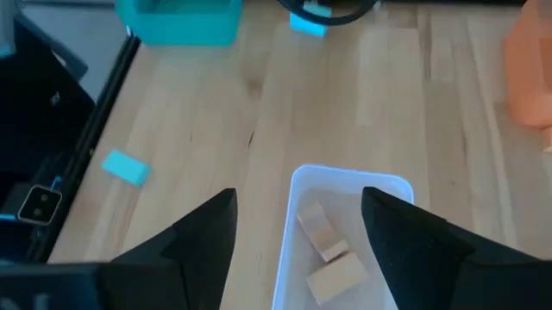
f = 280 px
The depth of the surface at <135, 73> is 19 inches.
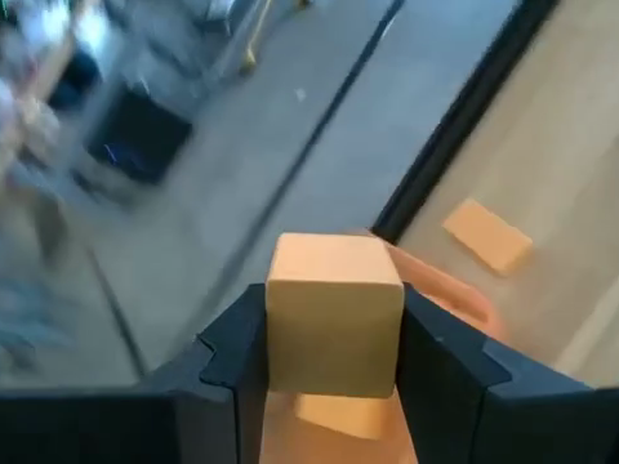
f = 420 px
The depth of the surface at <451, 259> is 13 inches.
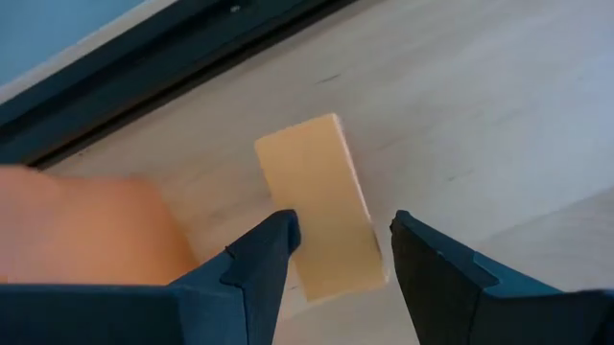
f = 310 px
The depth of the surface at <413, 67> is 4 inches.
